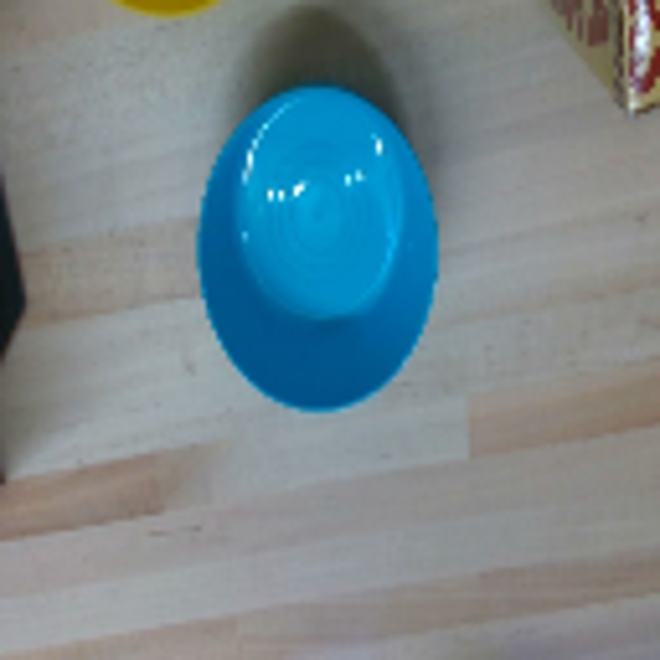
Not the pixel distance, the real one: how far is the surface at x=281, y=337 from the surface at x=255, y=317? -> 1.6 centimeters
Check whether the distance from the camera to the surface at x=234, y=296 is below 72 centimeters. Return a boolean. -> True
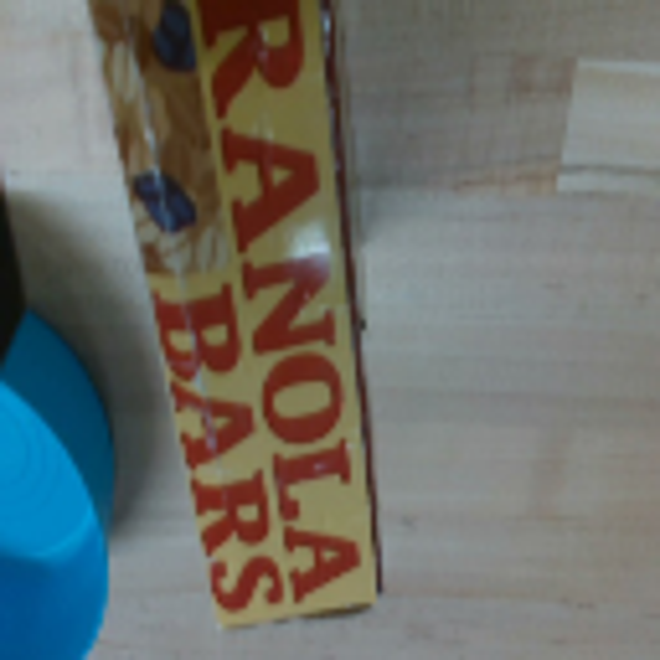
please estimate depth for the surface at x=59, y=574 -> 26.6 centimeters
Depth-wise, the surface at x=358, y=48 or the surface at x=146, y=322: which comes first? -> The surface at x=358, y=48
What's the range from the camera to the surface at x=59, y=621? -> 25.6 centimeters
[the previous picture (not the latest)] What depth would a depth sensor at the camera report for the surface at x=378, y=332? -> 34.2 centimeters
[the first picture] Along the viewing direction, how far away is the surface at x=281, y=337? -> 34.4 centimeters
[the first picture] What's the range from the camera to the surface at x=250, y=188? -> 33.2 centimeters
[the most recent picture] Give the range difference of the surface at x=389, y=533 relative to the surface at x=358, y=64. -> 5.9 centimeters
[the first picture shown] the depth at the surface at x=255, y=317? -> 34.2 centimeters
